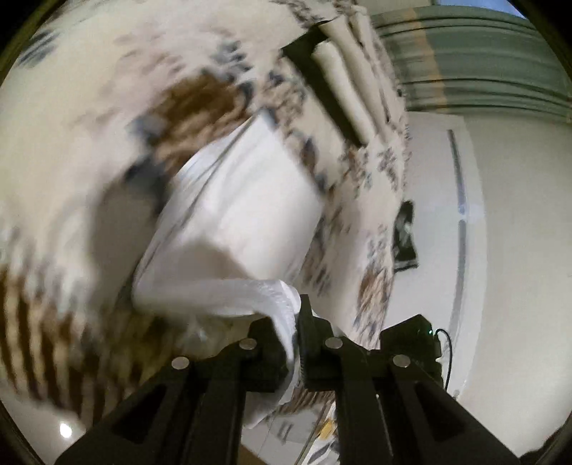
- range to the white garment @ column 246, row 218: 26.8 cm.
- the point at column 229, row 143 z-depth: 24.5 cm.
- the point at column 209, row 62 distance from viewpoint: 20.7 cm.
